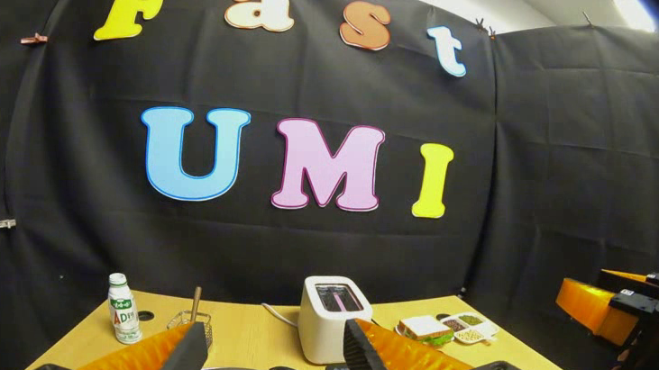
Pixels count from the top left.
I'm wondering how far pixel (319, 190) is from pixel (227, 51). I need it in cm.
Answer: About 56.0 cm.
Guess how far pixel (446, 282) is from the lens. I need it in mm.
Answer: About 923 mm.
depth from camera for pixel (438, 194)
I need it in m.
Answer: About 0.919 m.
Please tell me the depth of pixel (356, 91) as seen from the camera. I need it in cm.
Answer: About 86.3 cm.
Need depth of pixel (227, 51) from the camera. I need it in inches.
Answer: About 29.7 in.
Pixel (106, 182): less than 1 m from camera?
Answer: Yes.
